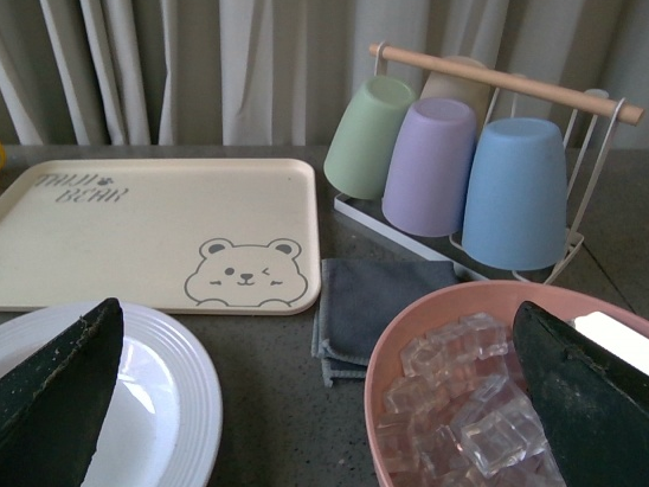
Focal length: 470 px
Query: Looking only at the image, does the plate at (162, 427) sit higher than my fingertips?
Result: No.
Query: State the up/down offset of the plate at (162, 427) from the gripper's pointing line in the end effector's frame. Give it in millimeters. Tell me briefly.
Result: Target offset 218 mm down.
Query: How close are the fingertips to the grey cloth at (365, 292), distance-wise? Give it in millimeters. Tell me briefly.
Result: I estimate 323 mm.
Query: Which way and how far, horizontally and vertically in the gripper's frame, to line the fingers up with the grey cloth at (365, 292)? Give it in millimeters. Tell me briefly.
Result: The gripper should go 66 mm right and 200 mm down.
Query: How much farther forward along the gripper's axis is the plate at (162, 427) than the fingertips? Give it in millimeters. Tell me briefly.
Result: About 125 mm, forward only.
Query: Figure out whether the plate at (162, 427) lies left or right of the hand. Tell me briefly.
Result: Going by the photo, left.
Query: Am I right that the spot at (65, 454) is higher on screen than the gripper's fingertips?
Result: No.
